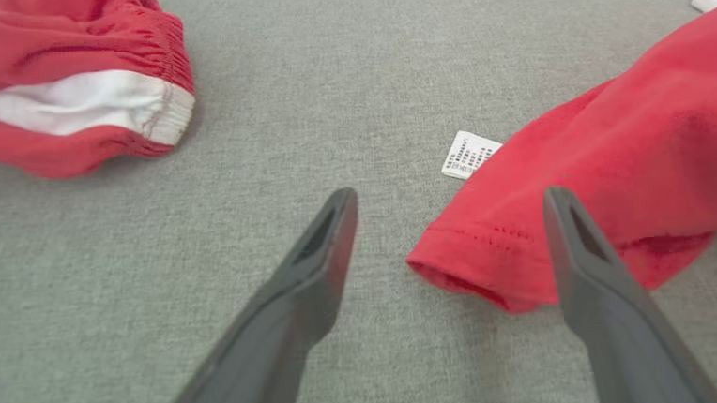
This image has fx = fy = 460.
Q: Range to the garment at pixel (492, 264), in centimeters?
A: 13.3 centimeters.
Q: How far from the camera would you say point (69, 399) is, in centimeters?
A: That's 15.5 centimeters.
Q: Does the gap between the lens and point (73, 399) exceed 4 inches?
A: yes
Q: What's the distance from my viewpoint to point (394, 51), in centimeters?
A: Roughly 26.3 centimeters from the viewpoint.
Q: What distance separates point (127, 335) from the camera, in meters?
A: That's 0.166 meters.
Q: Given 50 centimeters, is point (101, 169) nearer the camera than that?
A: yes
